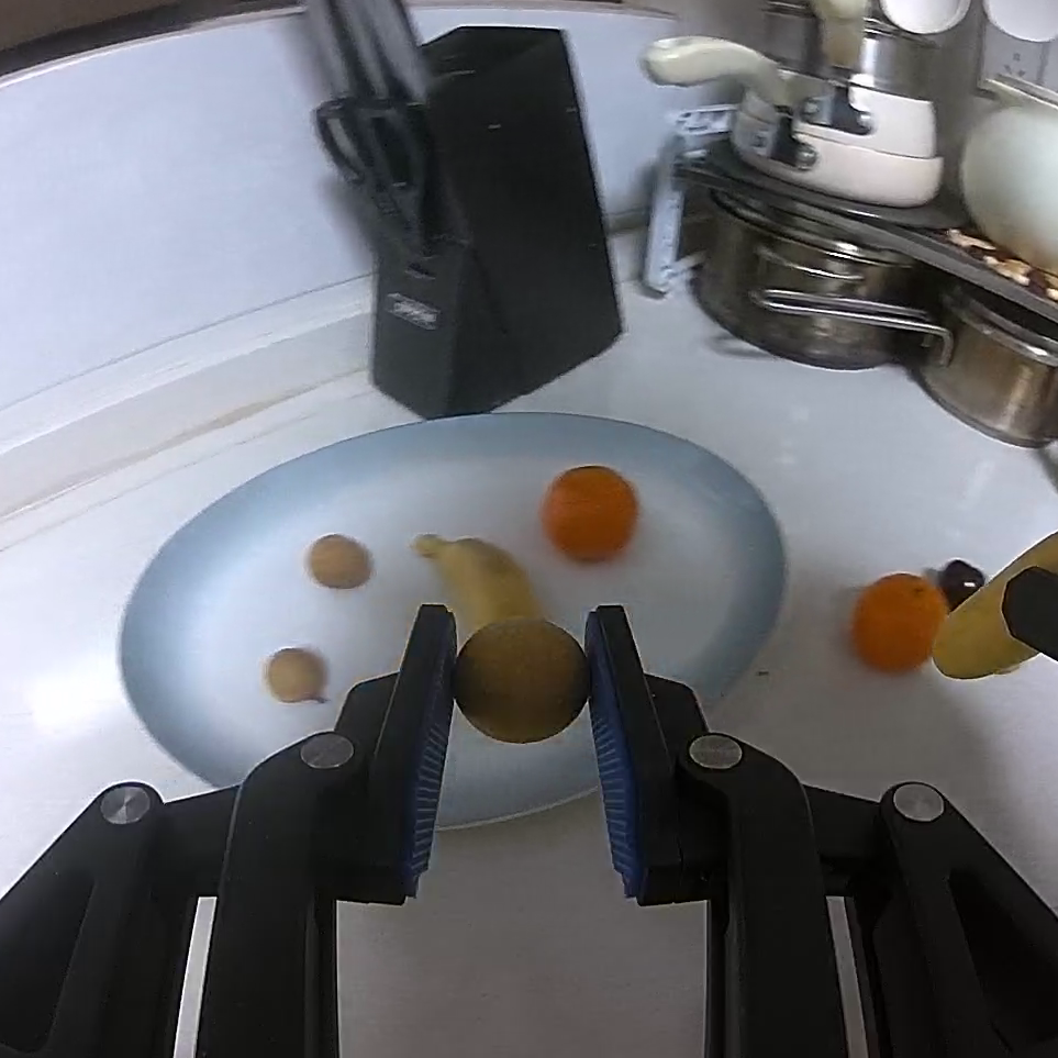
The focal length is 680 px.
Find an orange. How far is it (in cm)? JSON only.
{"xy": [585, 513], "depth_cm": 31.0}
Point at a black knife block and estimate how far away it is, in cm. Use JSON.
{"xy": [512, 300], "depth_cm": 39.1}
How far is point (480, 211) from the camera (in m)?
0.34
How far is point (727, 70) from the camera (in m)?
0.34
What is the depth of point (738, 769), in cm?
7.2
